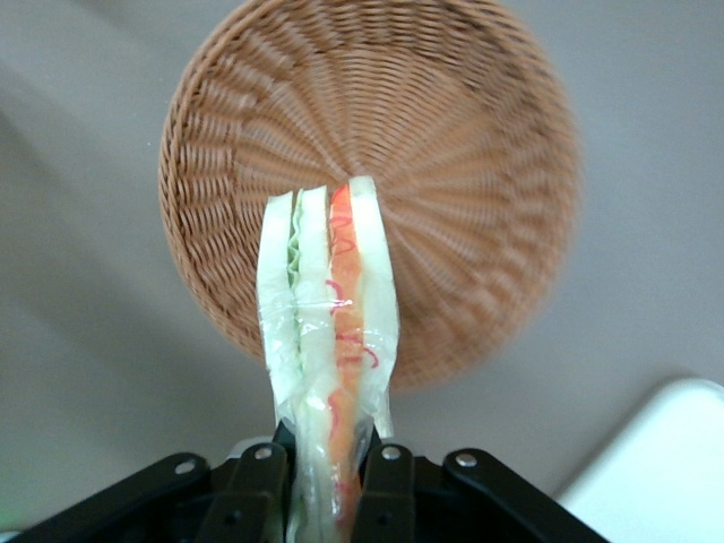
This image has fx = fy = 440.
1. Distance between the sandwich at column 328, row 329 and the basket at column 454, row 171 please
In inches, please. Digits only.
8.9
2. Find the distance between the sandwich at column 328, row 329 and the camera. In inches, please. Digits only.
5.4
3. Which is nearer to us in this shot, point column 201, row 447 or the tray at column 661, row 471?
tray at column 661, row 471
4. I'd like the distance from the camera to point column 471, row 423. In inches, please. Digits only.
14.9
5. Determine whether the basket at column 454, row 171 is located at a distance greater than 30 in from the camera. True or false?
False.
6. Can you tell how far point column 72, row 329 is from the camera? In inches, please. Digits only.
16.3
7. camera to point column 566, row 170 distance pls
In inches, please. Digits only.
11.0
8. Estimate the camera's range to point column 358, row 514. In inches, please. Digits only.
3.5
